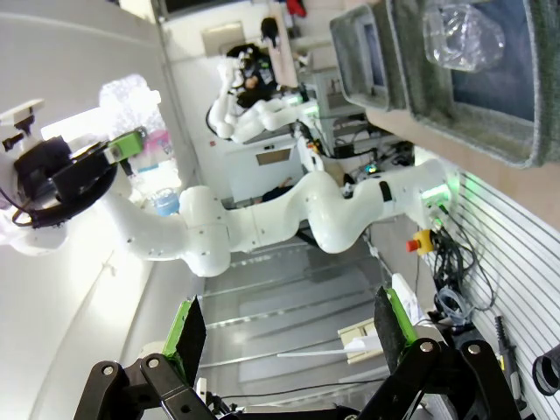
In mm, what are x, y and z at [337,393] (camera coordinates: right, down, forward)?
(575, 1722, 2787)

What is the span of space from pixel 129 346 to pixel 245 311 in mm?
1962

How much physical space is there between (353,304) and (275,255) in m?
1.46

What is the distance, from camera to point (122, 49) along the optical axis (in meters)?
3.26

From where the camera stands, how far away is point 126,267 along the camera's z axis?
8.041ft

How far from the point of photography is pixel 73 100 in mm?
2161

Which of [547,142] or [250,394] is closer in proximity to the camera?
[547,142]

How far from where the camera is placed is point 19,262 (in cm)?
136.5

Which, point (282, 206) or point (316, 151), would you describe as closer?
point (282, 206)

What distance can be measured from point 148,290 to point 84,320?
38.51 inches

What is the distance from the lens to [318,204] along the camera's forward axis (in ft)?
2.56

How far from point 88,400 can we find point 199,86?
5.57m

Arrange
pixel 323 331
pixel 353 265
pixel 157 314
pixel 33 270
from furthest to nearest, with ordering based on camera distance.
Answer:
pixel 353 265
pixel 323 331
pixel 157 314
pixel 33 270

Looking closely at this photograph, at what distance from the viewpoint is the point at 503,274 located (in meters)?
0.60

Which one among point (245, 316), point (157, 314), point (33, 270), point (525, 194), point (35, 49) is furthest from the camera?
point (245, 316)

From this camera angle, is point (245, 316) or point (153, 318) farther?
point (245, 316)

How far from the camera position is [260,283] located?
4335 mm

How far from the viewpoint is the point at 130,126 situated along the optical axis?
32.0 cm

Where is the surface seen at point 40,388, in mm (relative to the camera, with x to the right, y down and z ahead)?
(-1303, 929, 1208)

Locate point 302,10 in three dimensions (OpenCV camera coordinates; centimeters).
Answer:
(37.0, -327.0, 430.0)

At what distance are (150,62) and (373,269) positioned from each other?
14.454 ft

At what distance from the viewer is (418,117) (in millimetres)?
468

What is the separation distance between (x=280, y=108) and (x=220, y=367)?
282.2cm
